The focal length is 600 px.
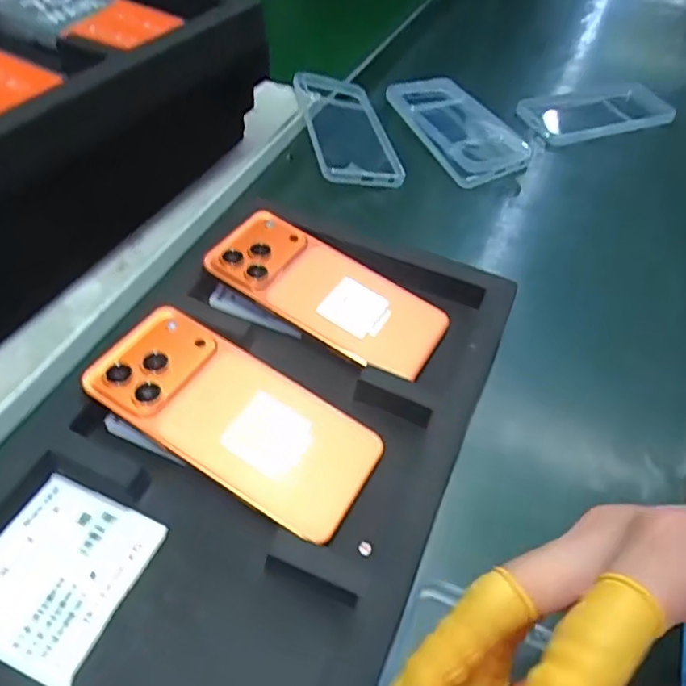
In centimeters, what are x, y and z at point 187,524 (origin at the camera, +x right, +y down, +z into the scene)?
(-8.2, 9.6, 31.4)

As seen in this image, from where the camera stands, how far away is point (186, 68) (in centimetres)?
45.9

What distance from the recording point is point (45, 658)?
26.9 centimetres

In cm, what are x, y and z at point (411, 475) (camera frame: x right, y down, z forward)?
(3.9, 7.5, 33.8)

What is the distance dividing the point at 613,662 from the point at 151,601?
0.716 ft

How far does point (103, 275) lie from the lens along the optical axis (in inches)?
16.59

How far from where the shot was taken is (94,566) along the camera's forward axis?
297mm

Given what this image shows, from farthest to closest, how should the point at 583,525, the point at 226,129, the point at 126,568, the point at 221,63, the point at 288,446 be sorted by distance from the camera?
the point at 226,129, the point at 221,63, the point at 288,446, the point at 126,568, the point at 583,525

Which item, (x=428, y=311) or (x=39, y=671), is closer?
(x=39, y=671)

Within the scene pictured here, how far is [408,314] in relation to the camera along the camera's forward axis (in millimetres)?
417

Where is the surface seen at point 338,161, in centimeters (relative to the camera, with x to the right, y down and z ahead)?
(-0.4, -16.3, 53.6)

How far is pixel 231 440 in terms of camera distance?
0.328 metres

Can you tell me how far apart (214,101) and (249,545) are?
0.358 meters

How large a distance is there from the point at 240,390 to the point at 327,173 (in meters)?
0.263

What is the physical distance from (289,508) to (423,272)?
0.204 m

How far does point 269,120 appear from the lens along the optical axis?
57.1 centimetres

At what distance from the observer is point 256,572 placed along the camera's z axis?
29.8 cm

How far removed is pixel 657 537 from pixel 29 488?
290 mm

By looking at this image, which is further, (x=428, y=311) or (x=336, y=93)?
(x=336, y=93)

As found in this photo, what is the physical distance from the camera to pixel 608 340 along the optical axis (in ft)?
2.174

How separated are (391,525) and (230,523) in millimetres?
86

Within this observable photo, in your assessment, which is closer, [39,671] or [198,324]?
[39,671]

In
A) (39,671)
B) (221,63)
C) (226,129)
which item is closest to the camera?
(39,671)
